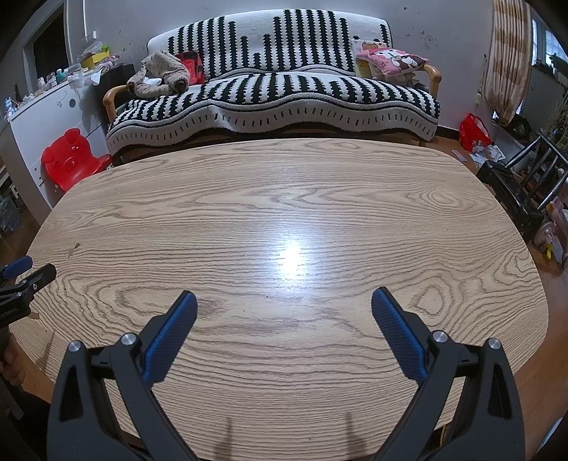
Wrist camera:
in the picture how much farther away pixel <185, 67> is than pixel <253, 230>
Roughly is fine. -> 571 mm
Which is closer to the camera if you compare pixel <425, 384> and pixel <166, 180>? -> Pixel <425, 384>
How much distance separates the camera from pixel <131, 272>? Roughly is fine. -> 245 mm
